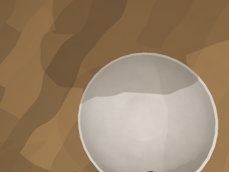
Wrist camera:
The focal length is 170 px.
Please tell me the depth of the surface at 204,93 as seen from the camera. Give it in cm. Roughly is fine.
20 cm
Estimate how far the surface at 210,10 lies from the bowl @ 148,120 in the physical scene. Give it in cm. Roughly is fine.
20 cm
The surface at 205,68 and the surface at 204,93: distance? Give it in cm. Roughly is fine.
7 cm
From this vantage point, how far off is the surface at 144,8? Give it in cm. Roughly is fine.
29 cm
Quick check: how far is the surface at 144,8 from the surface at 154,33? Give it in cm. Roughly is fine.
5 cm
